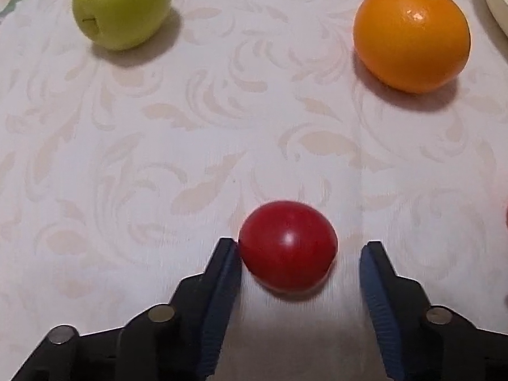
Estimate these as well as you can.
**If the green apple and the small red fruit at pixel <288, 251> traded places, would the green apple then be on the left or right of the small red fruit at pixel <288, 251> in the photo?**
right

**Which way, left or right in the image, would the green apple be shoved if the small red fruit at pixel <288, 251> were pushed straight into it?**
left

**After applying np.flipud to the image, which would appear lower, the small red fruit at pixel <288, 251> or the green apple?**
the green apple

